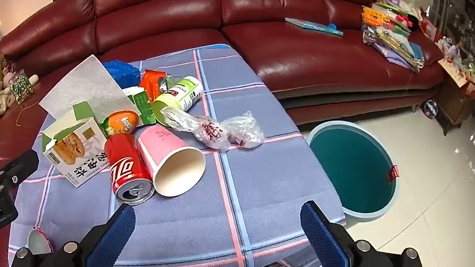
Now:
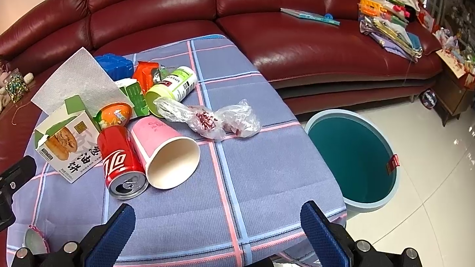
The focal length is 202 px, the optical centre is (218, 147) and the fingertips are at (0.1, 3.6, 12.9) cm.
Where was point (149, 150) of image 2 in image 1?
[156, 159]
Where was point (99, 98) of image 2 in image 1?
[106, 105]
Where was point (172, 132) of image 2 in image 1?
[178, 141]
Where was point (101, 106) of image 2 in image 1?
[108, 113]
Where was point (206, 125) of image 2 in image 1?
[211, 135]
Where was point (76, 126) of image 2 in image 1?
[84, 132]
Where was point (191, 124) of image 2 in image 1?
[196, 134]
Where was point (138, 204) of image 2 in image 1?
[144, 210]
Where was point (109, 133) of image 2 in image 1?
[117, 140]
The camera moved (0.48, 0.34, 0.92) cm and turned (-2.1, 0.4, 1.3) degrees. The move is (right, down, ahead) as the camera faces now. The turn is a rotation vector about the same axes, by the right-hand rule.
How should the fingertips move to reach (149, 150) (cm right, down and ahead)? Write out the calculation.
In image 1: (156, 159)
Lens distortion: small
Corrected for the turn = (156, 159) rotated by (2.1, -0.4, -1.3) degrees = (155, 153)
Disparity in x = 155 - 149 = 6 px, too small to triangulate
Depth ≈ 21.4 cm
Right of the camera ≈ -7.6 cm
Down from the camera ≈ 0.3 cm
From the fingertips = (right, down, depth) - fingertips = (-7.6, 0.3, 21.4) - (0.1, 3.6, 12.9) = (-7.7, -3.3, 8.5) cm
If I closed now, would that point be between the fingertips? no
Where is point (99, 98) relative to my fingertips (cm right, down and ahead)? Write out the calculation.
In image 1: (106, 105)
Lens distortion: too large to triangulate
Depth ≈ 26.9 cm
Right of the camera ≈ -18.6 cm
Down from the camera ≈ -7.7 cm
From the fingertips = (right, down, depth) - fingertips = (-18.6, -7.7, 26.9) - (0.1, 3.6, 12.9) = (-18.7, -11.3, 14.0) cm
If I closed now, would that point be between the fingertips? no
